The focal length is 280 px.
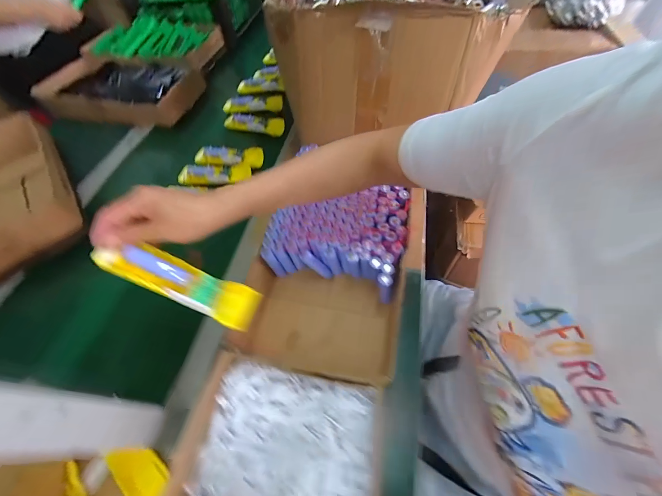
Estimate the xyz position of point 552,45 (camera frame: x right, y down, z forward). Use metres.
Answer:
(0.917, -0.839, 1.161)

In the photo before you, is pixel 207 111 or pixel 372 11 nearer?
pixel 372 11

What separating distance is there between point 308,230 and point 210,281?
184 millimetres

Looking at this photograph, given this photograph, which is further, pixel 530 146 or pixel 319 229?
pixel 319 229

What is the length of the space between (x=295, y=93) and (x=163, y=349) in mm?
795

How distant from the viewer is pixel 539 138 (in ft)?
0.627

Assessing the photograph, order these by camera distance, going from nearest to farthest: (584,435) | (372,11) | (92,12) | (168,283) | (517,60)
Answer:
(584,435) → (168,283) → (372,11) → (92,12) → (517,60)

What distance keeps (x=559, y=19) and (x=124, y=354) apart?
2.012m

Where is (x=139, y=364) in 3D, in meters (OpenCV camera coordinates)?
(-0.540, 0.328, 0.792)

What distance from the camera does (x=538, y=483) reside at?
216 mm

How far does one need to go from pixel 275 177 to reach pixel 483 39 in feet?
1.231

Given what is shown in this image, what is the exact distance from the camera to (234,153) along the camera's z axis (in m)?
0.645

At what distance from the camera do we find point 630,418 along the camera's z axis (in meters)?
0.173

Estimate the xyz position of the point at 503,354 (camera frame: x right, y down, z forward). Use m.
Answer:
(0.148, 0.091, 0.241)

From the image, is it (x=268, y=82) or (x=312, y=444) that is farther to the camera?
(x=268, y=82)

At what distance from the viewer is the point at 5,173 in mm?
654

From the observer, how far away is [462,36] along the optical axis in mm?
411

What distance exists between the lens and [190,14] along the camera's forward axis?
2.975 feet

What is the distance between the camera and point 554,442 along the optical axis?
0.212 metres

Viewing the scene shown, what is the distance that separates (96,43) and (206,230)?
3.193 feet

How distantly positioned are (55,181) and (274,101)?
50.3 cm

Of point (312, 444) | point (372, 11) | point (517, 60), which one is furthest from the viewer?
point (517, 60)

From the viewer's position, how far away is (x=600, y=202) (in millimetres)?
176
